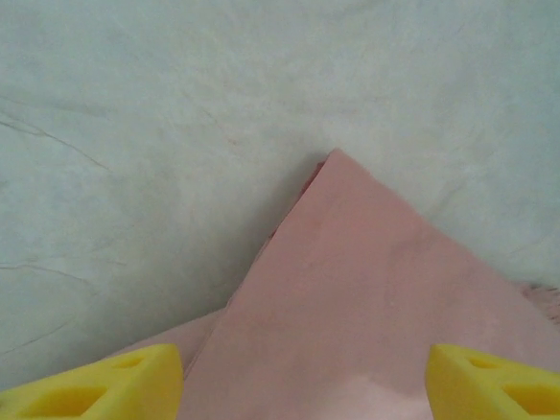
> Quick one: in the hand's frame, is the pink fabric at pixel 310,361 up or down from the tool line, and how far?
0.064 m down
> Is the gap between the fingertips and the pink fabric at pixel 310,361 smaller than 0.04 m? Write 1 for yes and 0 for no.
0
